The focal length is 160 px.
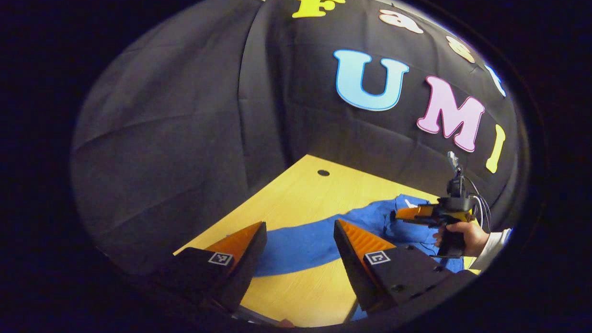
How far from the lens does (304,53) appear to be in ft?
1.763

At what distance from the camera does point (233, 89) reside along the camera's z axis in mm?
608

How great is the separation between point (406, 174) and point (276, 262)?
684mm

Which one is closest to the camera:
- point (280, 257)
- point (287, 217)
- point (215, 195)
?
point (280, 257)

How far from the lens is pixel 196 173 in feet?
1.909

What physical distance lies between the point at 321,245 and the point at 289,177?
0.358 metres

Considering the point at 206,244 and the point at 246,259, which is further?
the point at 206,244

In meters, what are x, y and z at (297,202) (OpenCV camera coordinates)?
(0.005, 0.133, 0.481)

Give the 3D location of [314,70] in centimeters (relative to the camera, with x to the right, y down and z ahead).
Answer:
(8.1, -49.7, 56.9)

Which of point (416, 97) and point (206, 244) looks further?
point (416, 97)

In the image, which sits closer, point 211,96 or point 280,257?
point 280,257

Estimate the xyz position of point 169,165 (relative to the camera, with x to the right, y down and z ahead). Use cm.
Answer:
(-52.5, -1.1, 47.5)

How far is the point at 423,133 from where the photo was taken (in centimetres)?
47.5

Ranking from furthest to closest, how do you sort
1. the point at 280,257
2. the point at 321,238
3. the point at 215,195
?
the point at 215,195
the point at 321,238
the point at 280,257

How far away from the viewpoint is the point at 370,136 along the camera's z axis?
609 mm

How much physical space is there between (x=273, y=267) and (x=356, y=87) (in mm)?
743

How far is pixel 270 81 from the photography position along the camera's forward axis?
67.1 centimetres

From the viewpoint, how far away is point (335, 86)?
1.869 feet

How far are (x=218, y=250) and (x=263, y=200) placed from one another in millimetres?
393

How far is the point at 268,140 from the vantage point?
2.760ft

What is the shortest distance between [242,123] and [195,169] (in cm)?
35.0

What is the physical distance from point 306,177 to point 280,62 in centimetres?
66.3

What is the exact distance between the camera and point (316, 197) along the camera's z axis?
51.5 cm
